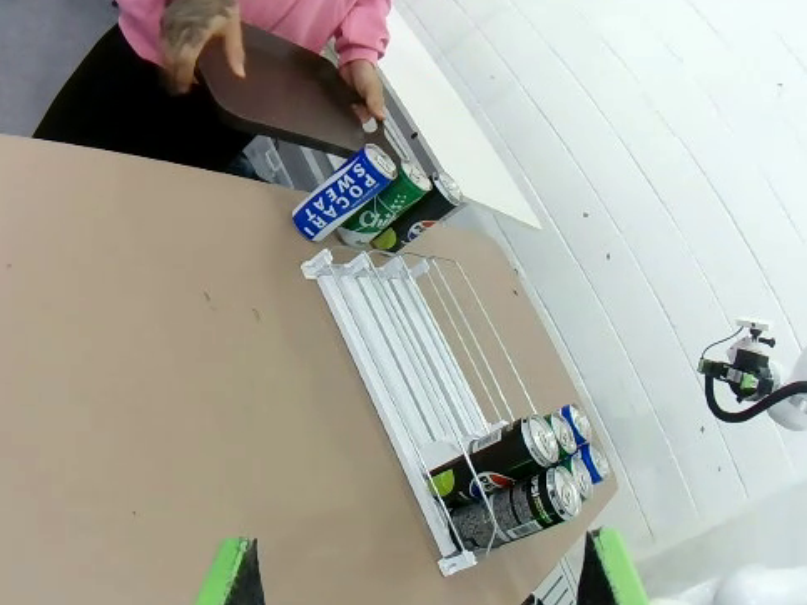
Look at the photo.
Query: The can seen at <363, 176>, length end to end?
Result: 0.14 m
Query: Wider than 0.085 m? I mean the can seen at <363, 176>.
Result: nope
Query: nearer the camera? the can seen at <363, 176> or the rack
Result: the can
